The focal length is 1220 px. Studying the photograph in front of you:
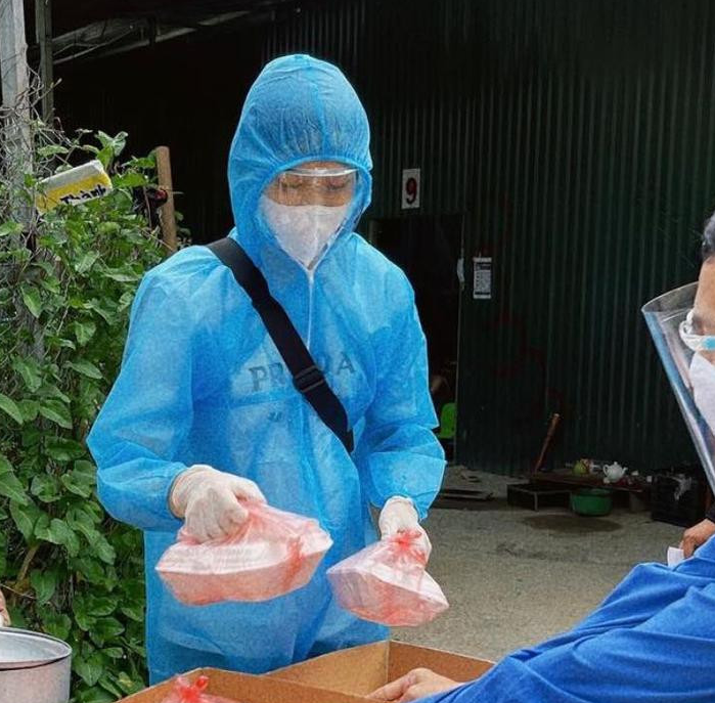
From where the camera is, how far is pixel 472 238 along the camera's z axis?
1054cm

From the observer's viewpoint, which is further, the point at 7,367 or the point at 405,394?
the point at 7,367

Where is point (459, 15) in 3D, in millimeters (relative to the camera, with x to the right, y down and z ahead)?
(851, -2803, 10464)

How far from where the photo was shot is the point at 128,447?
2.08 meters

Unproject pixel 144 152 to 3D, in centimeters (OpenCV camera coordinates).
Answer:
(-248, -231, 1433)

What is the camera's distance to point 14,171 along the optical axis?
3.82 m

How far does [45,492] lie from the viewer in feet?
12.0

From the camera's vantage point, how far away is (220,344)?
217 cm

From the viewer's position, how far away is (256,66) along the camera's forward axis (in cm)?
1247

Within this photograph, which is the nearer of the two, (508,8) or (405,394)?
(405,394)

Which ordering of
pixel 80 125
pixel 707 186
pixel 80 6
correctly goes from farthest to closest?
pixel 80 125
pixel 80 6
pixel 707 186

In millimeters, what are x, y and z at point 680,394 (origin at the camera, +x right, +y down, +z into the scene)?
(493, 66, 1890)

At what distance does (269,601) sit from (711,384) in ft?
2.83

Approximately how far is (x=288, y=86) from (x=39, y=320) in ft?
5.97

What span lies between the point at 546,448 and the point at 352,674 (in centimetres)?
777

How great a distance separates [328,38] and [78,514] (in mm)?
8778

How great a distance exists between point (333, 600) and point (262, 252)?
2.16ft

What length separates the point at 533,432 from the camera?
10.1m

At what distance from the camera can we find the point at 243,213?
2306mm

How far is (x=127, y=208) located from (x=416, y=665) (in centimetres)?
237

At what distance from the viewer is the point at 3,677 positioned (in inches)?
63.6

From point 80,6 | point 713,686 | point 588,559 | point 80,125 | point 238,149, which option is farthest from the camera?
point 80,125
